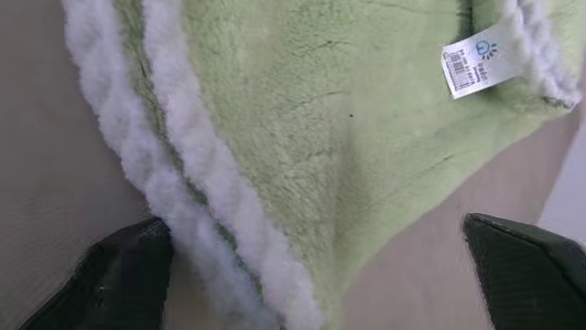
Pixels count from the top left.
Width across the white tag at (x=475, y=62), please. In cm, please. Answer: It measures about 3.3 cm.
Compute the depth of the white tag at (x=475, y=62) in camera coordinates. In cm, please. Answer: Maybe 19.9 cm.
